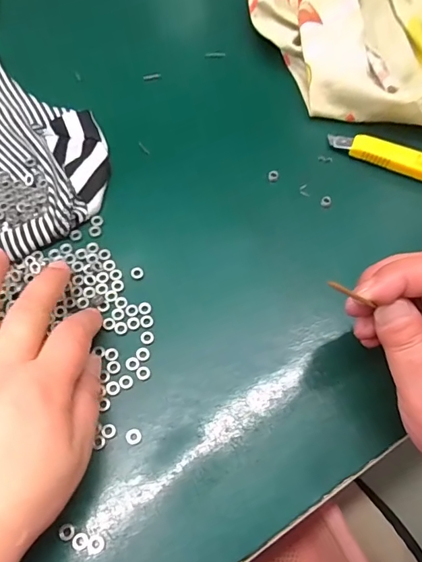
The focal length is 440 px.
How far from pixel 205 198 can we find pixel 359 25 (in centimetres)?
17.8

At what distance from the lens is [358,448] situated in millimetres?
234

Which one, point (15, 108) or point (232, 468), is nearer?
point (232, 468)

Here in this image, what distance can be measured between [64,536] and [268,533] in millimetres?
105

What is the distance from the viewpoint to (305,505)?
8.73 inches

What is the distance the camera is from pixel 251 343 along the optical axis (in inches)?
10.55

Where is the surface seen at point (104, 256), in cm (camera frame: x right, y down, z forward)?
(-6.9, -1.5, 29.1)

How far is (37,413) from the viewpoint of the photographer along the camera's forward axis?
192 mm

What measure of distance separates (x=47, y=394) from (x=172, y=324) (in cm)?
9.2

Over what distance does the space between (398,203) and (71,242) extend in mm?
228

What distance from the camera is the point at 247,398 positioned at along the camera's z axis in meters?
0.25

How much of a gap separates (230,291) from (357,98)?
0.565 feet

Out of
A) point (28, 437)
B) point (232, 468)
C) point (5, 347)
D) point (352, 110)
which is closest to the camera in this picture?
point (28, 437)

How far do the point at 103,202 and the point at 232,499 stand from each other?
21.0cm

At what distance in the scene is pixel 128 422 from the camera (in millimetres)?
242

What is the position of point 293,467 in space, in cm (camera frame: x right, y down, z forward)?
(4.5, 10.2, 23.0)

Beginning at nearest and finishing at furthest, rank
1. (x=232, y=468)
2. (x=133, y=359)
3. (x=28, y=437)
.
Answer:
(x=28, y=437) < (x=232, y=468) < (x=133, y=359)

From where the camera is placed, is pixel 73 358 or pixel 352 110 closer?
pixel 73 358

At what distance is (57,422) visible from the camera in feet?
0.64

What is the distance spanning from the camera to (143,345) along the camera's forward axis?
0.862 feet

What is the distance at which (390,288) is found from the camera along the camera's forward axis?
197mm

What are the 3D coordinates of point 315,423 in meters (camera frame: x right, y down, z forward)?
(0.059, 0.081, 0.241)

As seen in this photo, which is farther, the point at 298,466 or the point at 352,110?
the point at 352,110
